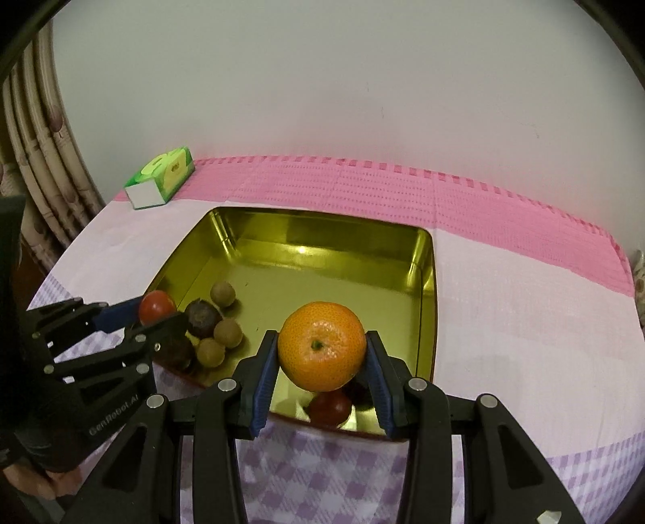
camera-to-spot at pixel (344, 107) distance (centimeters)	34.0
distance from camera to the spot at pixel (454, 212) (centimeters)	30.4
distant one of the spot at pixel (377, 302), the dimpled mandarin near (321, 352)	spot at pixel (377, 302)
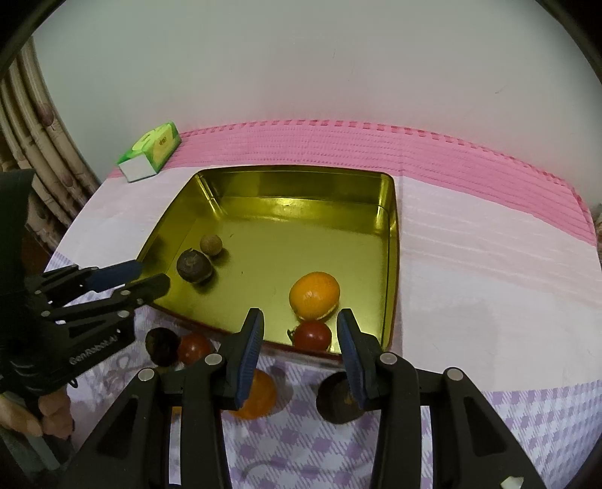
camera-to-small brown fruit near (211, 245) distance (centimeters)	23.0
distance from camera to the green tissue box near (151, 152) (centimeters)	36.1
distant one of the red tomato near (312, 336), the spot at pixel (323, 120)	spot at pixel (323, 120)
